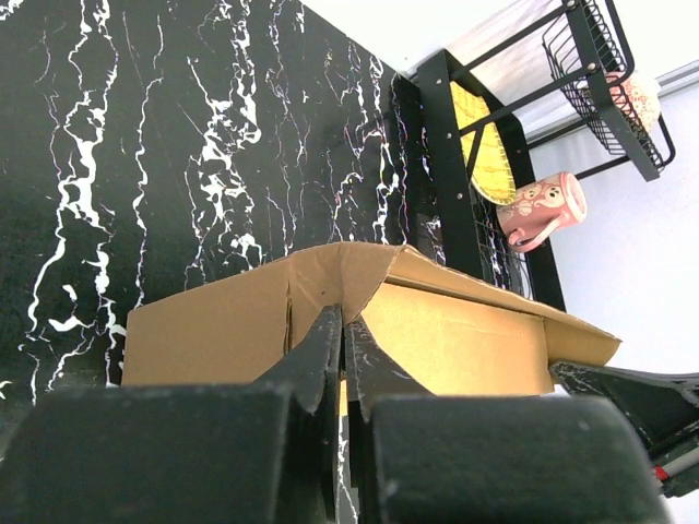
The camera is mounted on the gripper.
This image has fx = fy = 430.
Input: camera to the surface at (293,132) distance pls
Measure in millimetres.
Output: Around 444 mm.
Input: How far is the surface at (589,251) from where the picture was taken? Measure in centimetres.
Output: Around 75.1 cm.
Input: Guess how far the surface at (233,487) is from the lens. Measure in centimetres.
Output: Around 3.4 cm.
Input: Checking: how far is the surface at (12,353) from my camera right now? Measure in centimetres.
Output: Around 24.3 cm.
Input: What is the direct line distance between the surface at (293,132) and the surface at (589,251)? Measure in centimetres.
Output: Around 58.4 cm.
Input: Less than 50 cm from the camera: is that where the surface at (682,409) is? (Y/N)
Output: Y.
